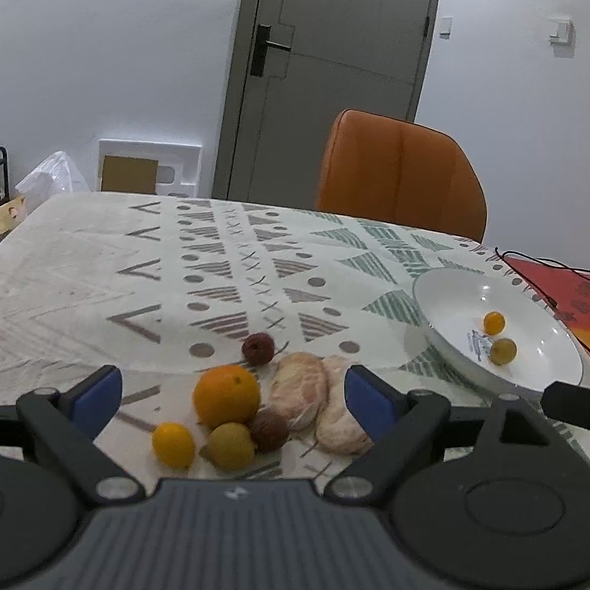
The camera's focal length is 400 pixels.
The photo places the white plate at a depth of 39.5 cm.
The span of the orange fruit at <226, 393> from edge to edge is 4.1 cm.
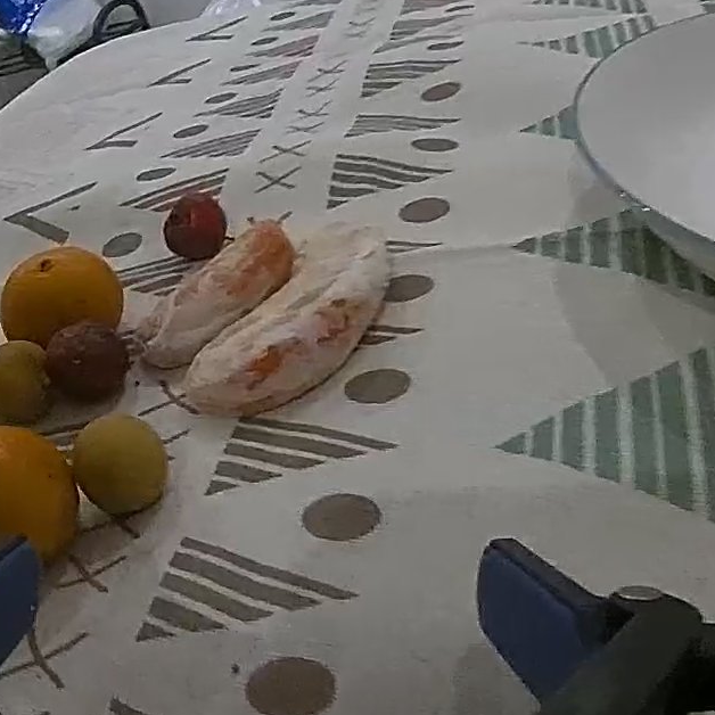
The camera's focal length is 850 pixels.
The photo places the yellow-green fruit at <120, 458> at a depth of 21.6 cm.
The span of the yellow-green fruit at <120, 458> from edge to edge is 2.5 cm.
